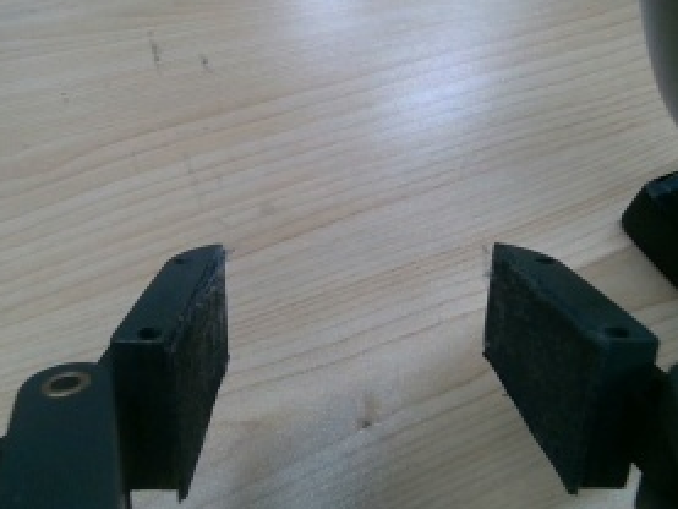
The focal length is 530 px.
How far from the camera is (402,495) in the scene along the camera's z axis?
0.413 feet

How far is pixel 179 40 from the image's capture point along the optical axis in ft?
0.839

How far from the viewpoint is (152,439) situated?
72 mm

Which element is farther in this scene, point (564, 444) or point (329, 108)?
point (329, 108)

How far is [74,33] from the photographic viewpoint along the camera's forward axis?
0.854ft

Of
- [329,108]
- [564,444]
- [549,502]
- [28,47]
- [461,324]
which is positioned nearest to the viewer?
[564,444]

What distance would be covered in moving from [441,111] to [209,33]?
0.410 feet

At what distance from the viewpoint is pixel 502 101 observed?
0.225 metres

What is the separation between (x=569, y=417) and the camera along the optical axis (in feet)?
0.267

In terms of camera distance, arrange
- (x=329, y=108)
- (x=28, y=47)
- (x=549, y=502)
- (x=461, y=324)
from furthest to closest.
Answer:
1. (x=28, y=47)
2. (x=329, y=108)
3. (x=461, y=324)
4. (x=549, y=502)

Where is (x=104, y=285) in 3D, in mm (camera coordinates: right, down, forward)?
(-74, 10, 163)

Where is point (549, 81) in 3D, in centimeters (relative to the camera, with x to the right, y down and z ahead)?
(9.0, -7.4, 23.3)

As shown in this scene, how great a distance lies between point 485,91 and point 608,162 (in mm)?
58

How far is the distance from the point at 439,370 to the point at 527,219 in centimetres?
6.7

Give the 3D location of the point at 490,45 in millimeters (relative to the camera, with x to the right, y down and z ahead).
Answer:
(70, -98, 252)

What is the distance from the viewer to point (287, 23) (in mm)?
266

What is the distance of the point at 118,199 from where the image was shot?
7.35 inches

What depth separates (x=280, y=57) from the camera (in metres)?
0.245

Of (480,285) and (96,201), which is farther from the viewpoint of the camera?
(96,201)

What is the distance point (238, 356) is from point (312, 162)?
0.273ft

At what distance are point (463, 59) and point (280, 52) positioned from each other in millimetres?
84

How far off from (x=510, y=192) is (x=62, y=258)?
0.506 ft

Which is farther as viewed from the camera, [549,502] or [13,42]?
[13,42]
